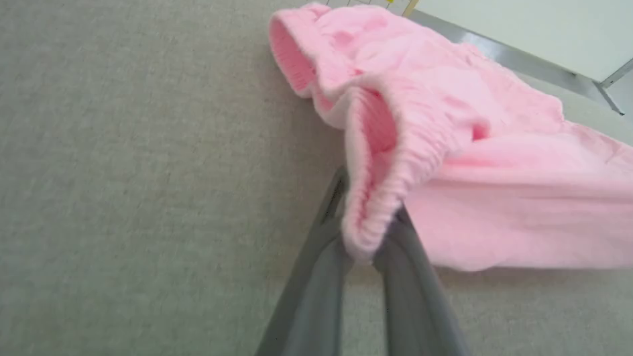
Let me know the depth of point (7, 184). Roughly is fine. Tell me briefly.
The camera is 139 mm from point (7, 184).

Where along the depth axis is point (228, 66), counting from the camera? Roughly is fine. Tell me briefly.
Close to 211 mm.

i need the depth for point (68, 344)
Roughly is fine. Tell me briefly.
It's about 123 mm away.

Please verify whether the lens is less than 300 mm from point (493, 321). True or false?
True

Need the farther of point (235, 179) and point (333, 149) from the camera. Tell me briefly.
Point (333, 149) is more distant.

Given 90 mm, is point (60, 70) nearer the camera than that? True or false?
False

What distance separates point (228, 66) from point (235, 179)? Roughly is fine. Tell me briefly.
Somewhere around 84 mm.

